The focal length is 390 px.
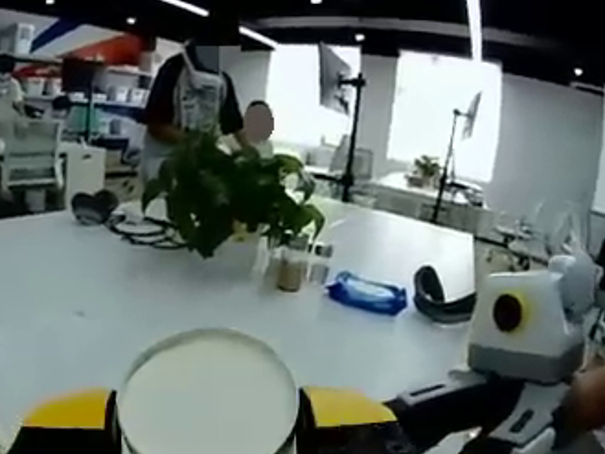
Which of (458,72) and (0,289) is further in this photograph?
(458,72)

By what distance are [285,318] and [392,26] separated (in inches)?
202.58

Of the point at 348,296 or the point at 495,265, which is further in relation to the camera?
the point at 495,265

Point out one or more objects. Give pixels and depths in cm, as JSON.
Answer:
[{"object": "cup", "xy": [208, 431], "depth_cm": 9.2}]

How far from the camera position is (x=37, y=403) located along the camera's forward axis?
0.341 meters

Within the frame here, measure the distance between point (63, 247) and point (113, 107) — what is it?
4.885 metres

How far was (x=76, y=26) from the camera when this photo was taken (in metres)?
4.663

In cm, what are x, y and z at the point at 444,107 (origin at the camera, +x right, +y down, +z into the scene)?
(217.8, -168.8, 532.9)

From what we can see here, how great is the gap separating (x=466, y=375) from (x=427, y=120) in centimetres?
575.9

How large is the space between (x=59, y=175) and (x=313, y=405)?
3.184 metres

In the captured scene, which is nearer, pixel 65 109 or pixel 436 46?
pixel 65 109

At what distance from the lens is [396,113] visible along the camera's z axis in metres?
5.662

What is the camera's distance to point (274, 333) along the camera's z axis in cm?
65.3

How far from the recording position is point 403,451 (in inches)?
2.89

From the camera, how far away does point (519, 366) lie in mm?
205

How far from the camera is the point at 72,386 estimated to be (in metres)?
0.392

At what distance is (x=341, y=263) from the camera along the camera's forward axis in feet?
3.557

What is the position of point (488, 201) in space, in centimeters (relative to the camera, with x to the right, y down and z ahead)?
(271.7, -32.5, 515.6)
